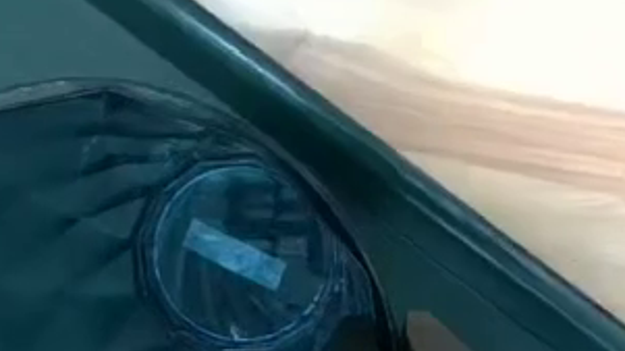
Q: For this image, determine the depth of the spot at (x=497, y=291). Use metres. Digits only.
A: 0.222
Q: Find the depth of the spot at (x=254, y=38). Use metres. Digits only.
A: 0.227
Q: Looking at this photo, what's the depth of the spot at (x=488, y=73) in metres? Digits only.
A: 0.225
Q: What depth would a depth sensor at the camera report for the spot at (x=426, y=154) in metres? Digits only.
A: 0.225
